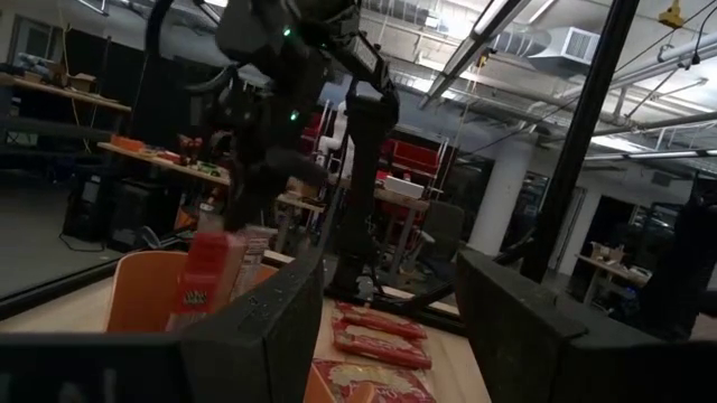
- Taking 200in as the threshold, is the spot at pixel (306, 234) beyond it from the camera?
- No
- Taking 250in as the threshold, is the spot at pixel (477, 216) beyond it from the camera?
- No
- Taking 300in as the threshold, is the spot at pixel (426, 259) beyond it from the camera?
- No
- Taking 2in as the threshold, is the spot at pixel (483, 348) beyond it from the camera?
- Yes
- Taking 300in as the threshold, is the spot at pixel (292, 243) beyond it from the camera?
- No
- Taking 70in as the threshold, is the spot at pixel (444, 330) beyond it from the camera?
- No
